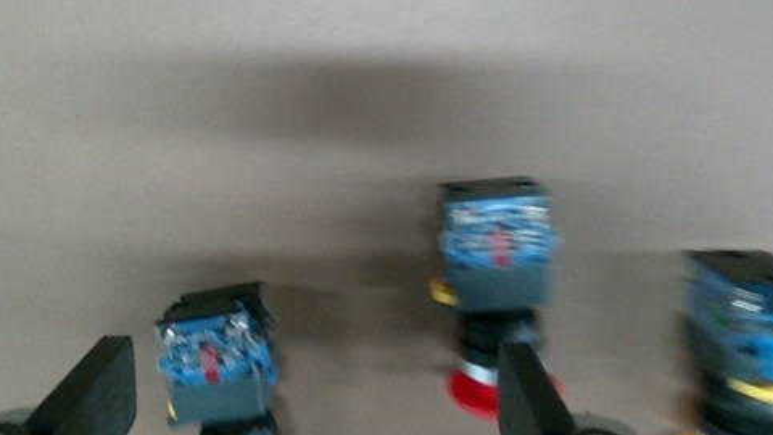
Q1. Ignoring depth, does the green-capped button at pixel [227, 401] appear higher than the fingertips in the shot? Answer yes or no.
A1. No

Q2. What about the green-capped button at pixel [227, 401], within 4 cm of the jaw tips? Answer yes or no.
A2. No

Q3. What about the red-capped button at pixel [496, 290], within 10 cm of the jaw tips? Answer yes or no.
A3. Yes

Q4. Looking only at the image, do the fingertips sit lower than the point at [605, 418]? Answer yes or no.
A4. No

